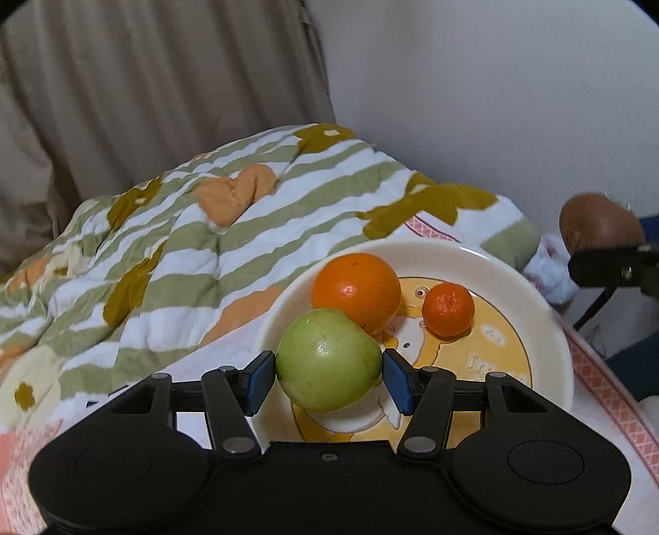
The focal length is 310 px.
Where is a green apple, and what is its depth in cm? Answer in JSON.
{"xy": [328, 359], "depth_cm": 13.0}
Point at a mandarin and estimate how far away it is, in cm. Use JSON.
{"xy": [448, 309], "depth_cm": 18.6}
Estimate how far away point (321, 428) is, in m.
0.174
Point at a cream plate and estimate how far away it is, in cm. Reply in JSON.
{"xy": [548, 329], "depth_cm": 16.3}
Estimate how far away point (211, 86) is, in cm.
93.7
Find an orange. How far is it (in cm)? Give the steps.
Pixel: (356, 292)
Edges: (320, 270), (398, 308)
Span in pixels = sqrt((398 - 320)^2 + (308 - 270)^2) = 87 px
Physical span ≈ 5.6 cm
Distance = focal length * physical span / span in pixels = 310 * 5.6 / 87 = 20.0 cm
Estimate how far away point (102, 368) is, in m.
0.448
